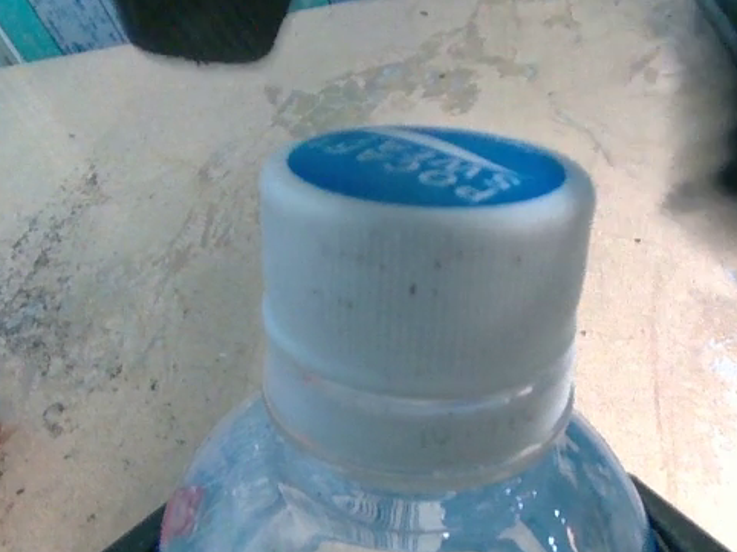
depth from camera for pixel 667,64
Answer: 36.3 cm
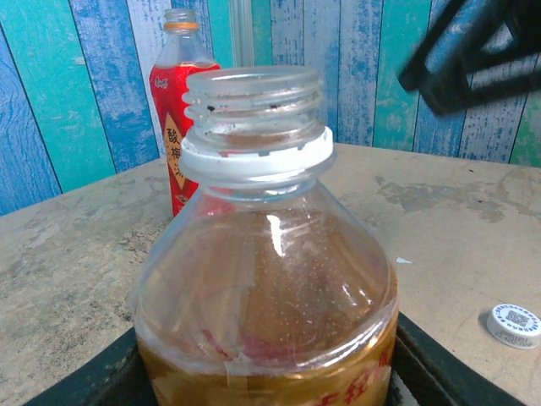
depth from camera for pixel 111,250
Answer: 34.3 cm
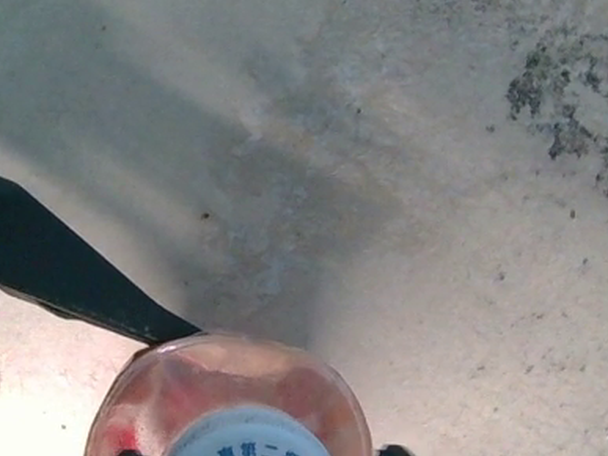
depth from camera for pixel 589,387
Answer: 27.6 cm
